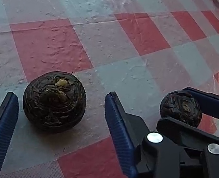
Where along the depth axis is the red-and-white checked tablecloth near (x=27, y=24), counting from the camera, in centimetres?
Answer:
15.9 centimetres
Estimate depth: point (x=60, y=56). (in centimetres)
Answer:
16.1 centimetres
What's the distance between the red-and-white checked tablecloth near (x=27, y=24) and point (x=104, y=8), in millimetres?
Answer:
93 millimetres
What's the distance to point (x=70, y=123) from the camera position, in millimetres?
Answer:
125 millimetres
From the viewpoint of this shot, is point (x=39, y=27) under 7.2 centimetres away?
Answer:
no
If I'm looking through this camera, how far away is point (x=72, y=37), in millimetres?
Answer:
176 millimetres
